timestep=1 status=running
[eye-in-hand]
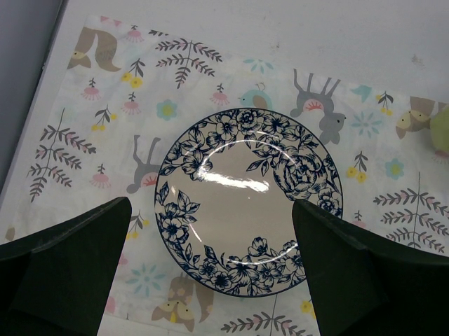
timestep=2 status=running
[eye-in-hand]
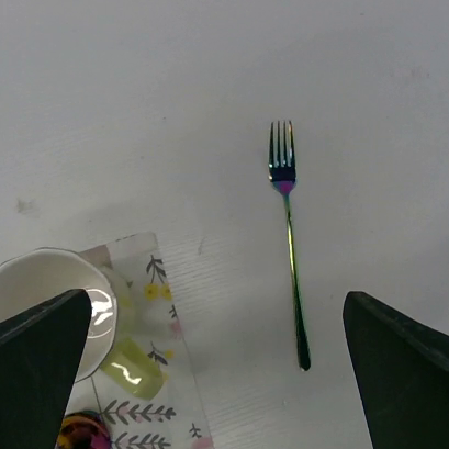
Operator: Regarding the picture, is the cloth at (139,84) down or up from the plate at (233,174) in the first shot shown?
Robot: up
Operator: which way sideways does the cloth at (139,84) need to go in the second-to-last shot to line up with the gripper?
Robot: right
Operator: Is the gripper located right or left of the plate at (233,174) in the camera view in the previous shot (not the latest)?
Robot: left
